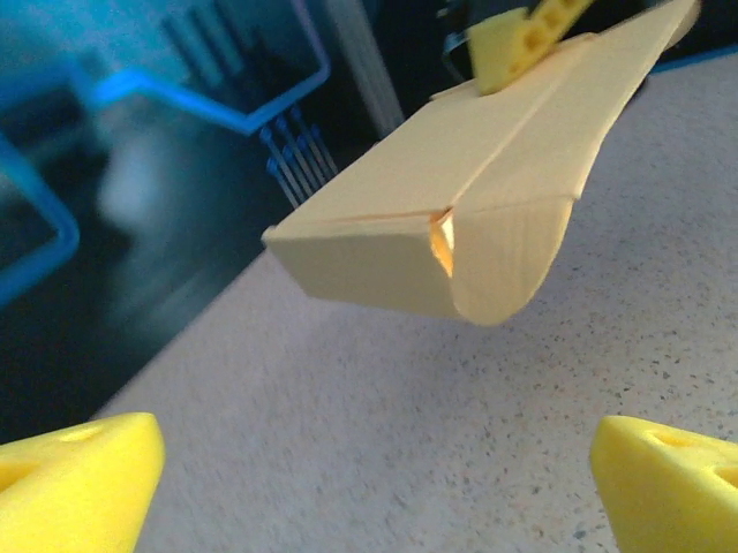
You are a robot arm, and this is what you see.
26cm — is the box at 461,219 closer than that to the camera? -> Yes
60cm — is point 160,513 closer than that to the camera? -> Yes
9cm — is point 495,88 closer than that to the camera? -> No
